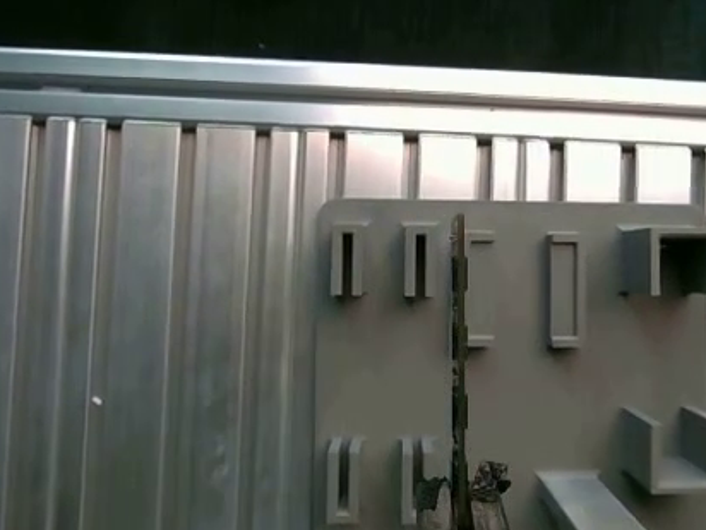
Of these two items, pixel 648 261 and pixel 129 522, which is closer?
pixel 648 261

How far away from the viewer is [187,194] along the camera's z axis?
1.202 ft

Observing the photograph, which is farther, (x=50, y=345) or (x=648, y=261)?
(x=50, y=345)

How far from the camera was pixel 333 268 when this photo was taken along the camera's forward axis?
33.4 cm

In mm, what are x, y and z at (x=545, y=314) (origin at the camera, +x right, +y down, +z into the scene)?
(101, 26, 350)

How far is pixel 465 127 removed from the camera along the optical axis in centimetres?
35.8

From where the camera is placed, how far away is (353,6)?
3.779ft

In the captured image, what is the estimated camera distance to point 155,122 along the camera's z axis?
36.5 centimetres

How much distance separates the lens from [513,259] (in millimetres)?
351

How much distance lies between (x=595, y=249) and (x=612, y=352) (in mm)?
55

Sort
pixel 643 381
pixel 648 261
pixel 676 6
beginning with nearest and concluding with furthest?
pixel 648 261
pixel 643 381
pixel 676 6

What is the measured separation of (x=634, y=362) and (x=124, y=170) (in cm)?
28.7

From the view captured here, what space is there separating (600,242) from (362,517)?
0.189m

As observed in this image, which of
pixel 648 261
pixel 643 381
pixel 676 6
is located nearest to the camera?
pixel 648 261

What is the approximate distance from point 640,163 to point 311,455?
23.4 centimetres

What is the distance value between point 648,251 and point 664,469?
110 mm

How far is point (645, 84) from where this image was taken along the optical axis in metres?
0.352

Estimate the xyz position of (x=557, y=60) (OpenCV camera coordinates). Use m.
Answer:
(0.357, -0.355, 1.138)

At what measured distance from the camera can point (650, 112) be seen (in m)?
0.355

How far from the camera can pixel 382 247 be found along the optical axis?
354 mm

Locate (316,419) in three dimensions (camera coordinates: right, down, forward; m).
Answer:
(-0.018, 0.079, 0.358)

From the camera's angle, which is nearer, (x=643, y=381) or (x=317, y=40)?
(x=643, y=381)

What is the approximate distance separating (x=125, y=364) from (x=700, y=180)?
1.060ft
